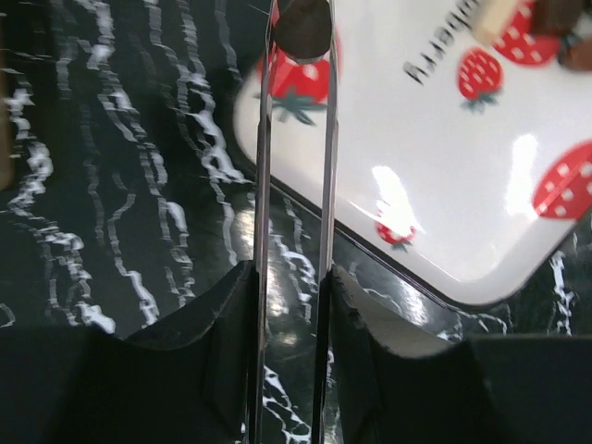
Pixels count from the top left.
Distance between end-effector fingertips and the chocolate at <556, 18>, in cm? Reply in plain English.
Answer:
About 25 cm from the chocolate at <556, 18>.
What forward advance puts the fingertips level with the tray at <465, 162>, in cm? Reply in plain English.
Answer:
Something like 13 cm.
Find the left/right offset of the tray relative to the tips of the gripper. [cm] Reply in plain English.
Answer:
Just about 13 cm right.
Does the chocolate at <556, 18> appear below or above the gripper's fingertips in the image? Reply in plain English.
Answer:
The chocolate at <556, 18> appears above the gripper's fingertips in the image.
